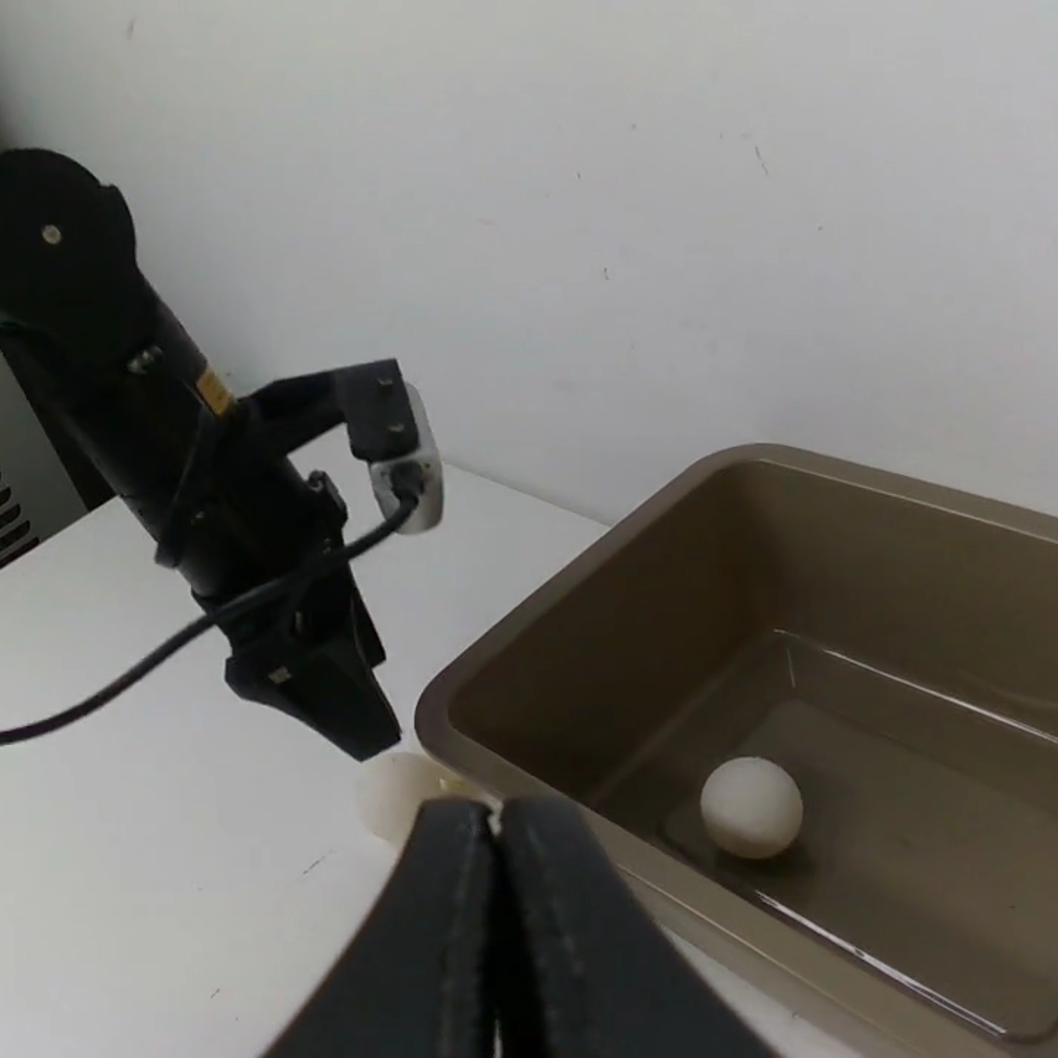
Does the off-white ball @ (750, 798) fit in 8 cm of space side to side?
Yes
